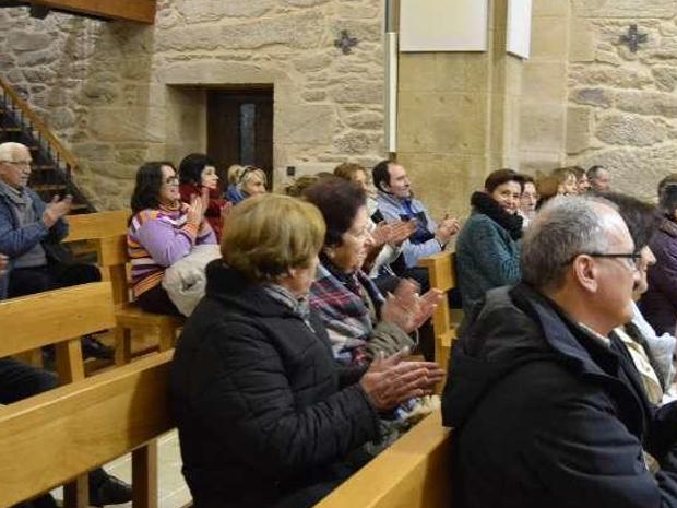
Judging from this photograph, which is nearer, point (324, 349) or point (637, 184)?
point (324, 349)

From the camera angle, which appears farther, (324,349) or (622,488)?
(324,349)

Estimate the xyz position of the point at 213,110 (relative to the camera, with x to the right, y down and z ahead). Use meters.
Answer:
(-1.18, -1.35, 8.71)

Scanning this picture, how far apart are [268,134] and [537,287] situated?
6995 mm

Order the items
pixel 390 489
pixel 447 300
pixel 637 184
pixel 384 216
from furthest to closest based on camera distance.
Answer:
pixel 637 184 > pixel 384 216 > pixel 447 300 > pixel 390 489

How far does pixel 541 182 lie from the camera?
5.93 m

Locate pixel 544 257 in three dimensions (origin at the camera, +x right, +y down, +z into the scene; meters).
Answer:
(0.38, 0.01, 1.69)

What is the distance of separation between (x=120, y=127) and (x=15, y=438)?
720cm

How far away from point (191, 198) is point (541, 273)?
153 inches

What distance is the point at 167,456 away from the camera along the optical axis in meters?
3.44

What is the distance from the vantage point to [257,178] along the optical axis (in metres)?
5.48

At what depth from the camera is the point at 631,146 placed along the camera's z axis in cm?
701

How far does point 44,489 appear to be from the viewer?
174 cm

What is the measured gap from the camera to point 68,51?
8799 mm

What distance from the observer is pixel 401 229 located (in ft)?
13.2

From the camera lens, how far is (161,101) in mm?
8369

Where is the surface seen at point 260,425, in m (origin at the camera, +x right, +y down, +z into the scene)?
(-0.15, 0.33, 1.76)

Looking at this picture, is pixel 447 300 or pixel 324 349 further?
pixel 447 300

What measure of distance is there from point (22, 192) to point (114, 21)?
4209mm

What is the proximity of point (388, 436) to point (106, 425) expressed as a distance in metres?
0.76

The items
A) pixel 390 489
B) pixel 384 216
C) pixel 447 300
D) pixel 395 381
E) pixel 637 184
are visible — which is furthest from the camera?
pixel 637 184

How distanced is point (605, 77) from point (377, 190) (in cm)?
272

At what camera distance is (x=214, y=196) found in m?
5.83
